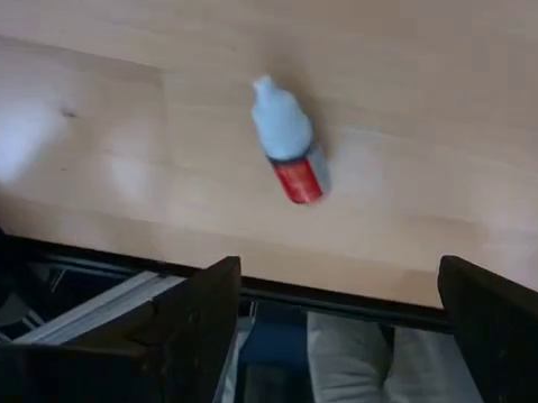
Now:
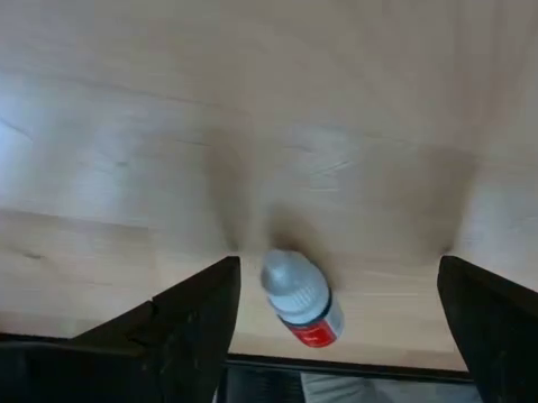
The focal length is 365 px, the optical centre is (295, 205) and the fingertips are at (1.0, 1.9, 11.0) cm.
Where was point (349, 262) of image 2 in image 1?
[339, 112]
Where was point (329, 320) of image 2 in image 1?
[314, 165]
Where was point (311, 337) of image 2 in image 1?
[296, 183]
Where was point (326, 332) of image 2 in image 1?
[311, 179]
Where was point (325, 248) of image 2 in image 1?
[316, 90]
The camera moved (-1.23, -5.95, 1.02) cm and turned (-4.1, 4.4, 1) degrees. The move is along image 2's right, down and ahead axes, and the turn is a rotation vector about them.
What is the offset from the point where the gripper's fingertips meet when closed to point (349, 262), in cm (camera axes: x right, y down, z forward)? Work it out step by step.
In image 1: (339, 112)
Lens distortion: small
With the camera's turn undone = (339, 112) rotated by (4.1, -4.4, -1) degrees = (310, 84)
Parallax in y = 84 - 262 = -178 px
Pixels from centre = 84 - 205 = -121 px
Depth = (focal length × move down - pixels from centre × move ahead) / parallax = (365 × (-5.95) - (-121) × 1.02) / (-178) = (-2171.75 - (-123.42)) / (-178) = -2048.33 / (-178) = 11.5 cm
Right of the camera = (x - centre x) × depth / focal length = (349 - 295) × 11.5 / 365 = 1.7 cm
Down from the camera = (y - centre y) × depth / focal length = (262 - 205) × 11.5 / 365 = 1.8 cm
From the fingertips = (right, down, depth) - fingertips = (1.7, 1.8, 11.5) - (1.0, 1.9, 11.0) = (0.7, -0.1, 0.5) cm
Between the fingers? maybe
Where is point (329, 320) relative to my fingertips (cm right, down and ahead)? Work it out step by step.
In image 1: (314, 165)
Lens distortion: small
With the camera's turn undone = (314, 165) rotated by (4.1, -4.4, -1) degrees = (285, 138)
Parallax in y = 138 - 320 = -182 px
Pixels from centre = 138 - 205 = -67 px
Depth = (focal length × move down - pixels from centre × move ahead) / parallax = (365 × (-5.95) - (-67) × 1.02) / (-182) = (-2171.75 - (-68.34)) / (-182) = -2103.41 / (-182) = 11.6 cm
Right of the camera = (x - centre x) × depth / focal length = (329 - 295) × 11.6 / 365 = 1.1 cm
Down from the camera = (y - centre y) × depth / focal length = (320 - 205) × 11.6 / 365 = 3.7 cm
From the fingertips = (right, down, depth) - fingertips = (1.1, 3.7, 11.6) - (1.0, 1.9, 11.0) = (0.1, 1.8, 0.6) cm
Between the fingers? no
